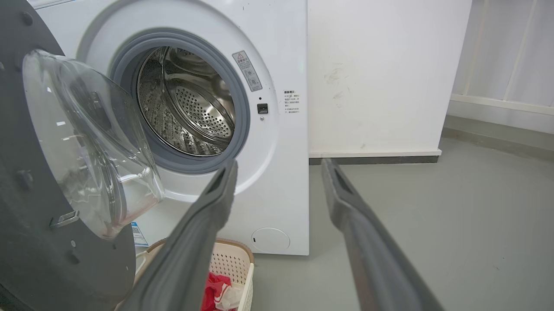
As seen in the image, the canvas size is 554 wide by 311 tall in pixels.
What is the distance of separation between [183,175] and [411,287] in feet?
1.950

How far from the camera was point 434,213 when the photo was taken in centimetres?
78.7

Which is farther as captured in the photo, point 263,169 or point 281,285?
point 281,285

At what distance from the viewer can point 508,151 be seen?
1122 millimetres

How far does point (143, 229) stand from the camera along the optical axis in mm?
679

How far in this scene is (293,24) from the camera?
14.75 inches

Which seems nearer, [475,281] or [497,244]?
[475,281]

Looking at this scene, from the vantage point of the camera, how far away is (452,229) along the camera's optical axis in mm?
713

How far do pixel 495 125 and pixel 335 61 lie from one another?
1.208 m

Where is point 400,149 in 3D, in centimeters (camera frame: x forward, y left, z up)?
(107.9, -64.1, 2.3)

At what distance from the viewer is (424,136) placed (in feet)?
3.406

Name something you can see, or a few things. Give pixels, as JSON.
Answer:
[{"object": "glass bowl", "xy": [87, 142]}]

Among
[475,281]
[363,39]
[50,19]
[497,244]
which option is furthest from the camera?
[363,39]

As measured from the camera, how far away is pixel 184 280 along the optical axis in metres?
0.060

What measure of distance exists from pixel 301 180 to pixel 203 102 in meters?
0.568

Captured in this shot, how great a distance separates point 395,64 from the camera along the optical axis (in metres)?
0.910

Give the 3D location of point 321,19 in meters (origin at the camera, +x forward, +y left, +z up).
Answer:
(0.868, -0.193, 0.551)

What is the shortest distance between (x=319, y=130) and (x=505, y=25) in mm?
1145
